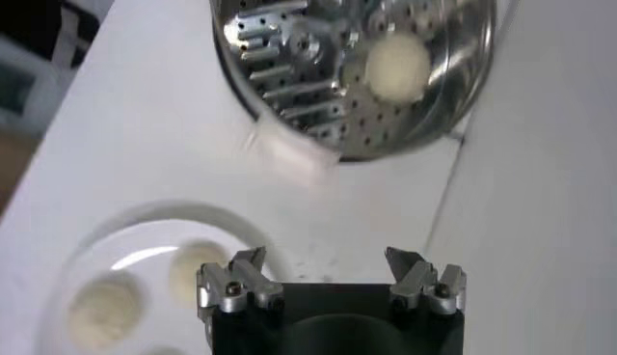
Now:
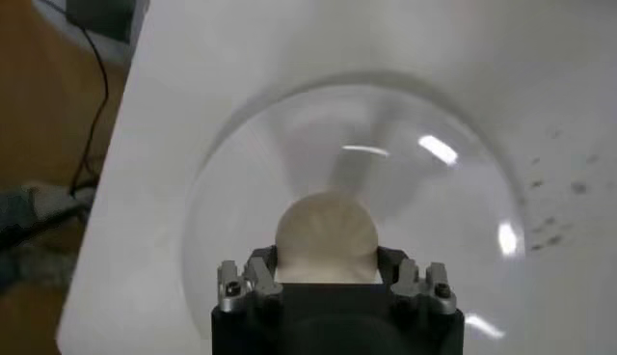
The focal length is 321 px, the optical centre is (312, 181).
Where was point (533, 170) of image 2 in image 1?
[298, 269]
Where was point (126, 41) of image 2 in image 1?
[16, 114]
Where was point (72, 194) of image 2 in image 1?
out of view
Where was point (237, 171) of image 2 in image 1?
[92, 271]
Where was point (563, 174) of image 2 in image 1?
[316, 271]
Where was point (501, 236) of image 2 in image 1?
hidden
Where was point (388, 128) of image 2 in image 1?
[202, 244]
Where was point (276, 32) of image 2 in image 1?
[131, 178]
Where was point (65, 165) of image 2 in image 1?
out of view
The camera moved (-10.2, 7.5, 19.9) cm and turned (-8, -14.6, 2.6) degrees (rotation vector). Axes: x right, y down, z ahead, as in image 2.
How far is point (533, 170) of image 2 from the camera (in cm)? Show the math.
Same point in image 1: (298, 269)
Lens distortion: small
With the camera's turn undone = (298, 269) rotated by (8, 14.6, -2.6) degrees = (383, 222)
Disparity in x = 383 − 533 = -150 px
Pixels from centre = 383 − 312 = 71 px
Depth = (focal length × move right − pixels from centre × move ahead) / disparity = (321 × (-10.2) − 71 × 19.9) / (-150) = (-3274.2 − 1412.9) / (-150) = -4687.1 / (-150) = 31.2 cm
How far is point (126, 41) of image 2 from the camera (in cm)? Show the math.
Same point in image 1: (16, 114)
Lens distortion: small
With the camera's turn undone = (16, 114) rotated by (8, 14.6, -2.6) degrees = (131, 91)
Disparity in y = 91 − 41 = 50 px
Pixels from centre = 91 − 181 = -90 px
Depth = (focal length × move down − pixels from centre × move ahead) / disparity = (321 × 7.5 − (-90) × 19.9) / 50 = (2407.5 − (-1791)) / 50 = 4198.5 / 50 = 84.0 cm
